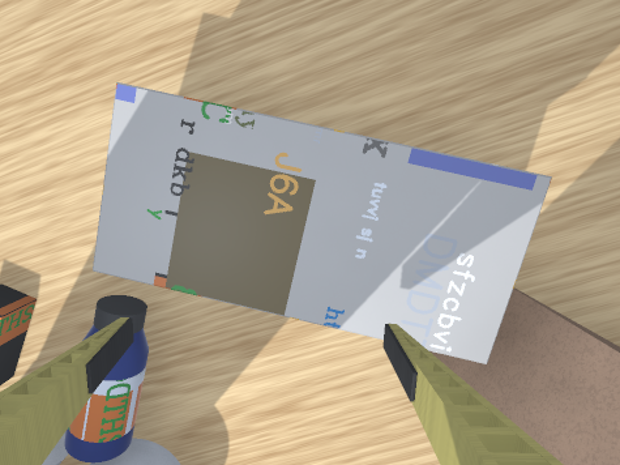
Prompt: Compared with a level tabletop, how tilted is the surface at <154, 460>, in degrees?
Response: Approx. 83°

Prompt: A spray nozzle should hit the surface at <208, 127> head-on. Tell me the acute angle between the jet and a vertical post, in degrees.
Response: Approx. 0°

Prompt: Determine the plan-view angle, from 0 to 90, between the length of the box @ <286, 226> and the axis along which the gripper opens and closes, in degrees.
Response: Approx. 11°

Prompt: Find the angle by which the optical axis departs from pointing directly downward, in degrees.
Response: Approx. 10°

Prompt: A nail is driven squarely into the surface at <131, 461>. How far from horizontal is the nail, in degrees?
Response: Approx. 6°

